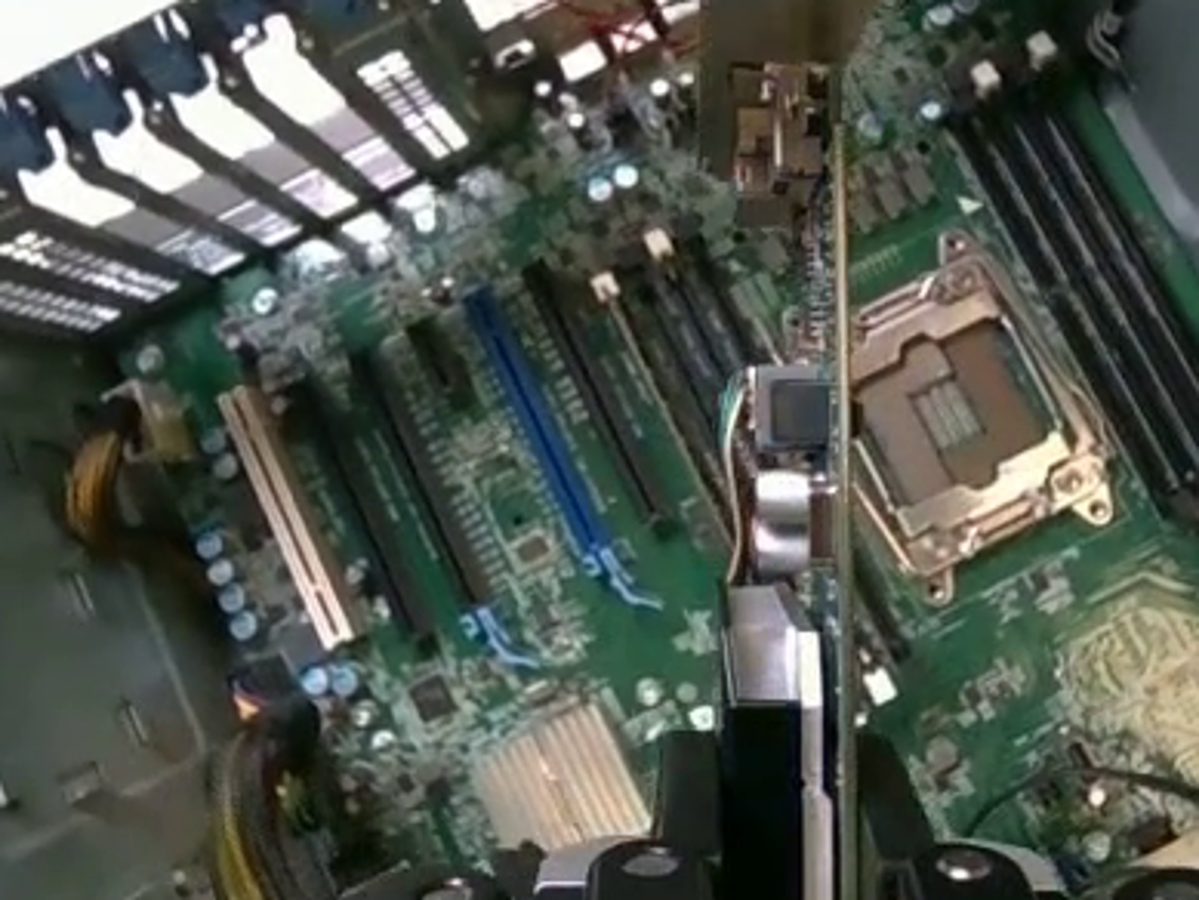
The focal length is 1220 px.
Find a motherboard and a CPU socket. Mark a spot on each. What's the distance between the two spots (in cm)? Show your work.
Motherboard: at (436, 442), depth ≈ 38.7 cm
CPU socket: at (978, 420), depth ≈ 37.8 cm
Gap in the image plane ≈ 17.1 cm
Depth gap = 38.7 - 37.8 = 0.9 cm
Distance = √(gap in the image plane² + depth gap²) = √(17.1² + 0.9²) = 17.1 cm
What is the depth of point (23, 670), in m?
0.29
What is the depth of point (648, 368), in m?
0.39
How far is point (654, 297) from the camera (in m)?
0.39
